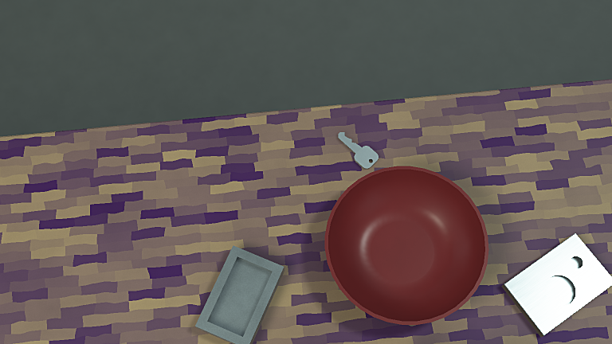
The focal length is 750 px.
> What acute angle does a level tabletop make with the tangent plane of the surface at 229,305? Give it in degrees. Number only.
0
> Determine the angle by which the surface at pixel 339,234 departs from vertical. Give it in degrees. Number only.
38
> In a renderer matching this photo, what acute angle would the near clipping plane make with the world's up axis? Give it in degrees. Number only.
70
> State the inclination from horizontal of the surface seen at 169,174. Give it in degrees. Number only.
0
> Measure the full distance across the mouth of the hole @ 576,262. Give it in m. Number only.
0.01
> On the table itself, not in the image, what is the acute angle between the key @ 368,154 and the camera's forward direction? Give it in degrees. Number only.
43
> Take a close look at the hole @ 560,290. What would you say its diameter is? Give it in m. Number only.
0.03
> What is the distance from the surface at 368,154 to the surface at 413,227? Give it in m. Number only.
0.08
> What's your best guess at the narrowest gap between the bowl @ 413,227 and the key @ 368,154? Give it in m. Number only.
0.03
